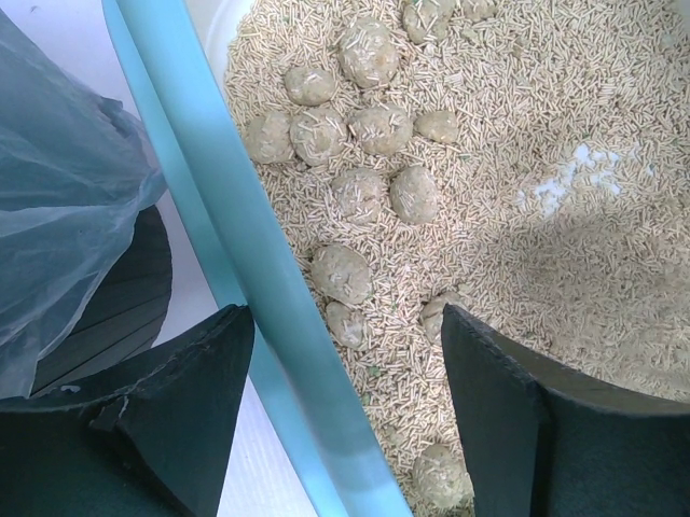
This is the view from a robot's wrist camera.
Q: Along the viewing direction, how far away is the point at <419, 72>?
A: I'd estimate 24.8 cm.
Q: Along the viewing direction, how far away is the point at <581, 181>?
A: I'd estimate 27.0 cm.
Q: Along the viewing direction, how far away is the point at <148, 429>?
A: I'd estimate 7.4 cm.
Q: Along the viewing direction, how far away is the point at <625, 23>?
A: I'd estimate 25.6 cm.
